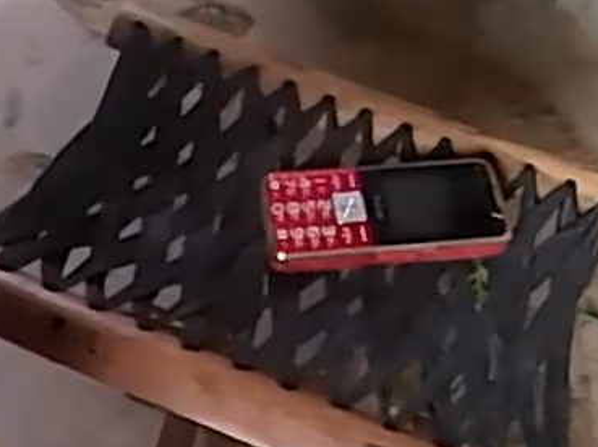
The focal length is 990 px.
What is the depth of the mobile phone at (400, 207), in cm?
51.6
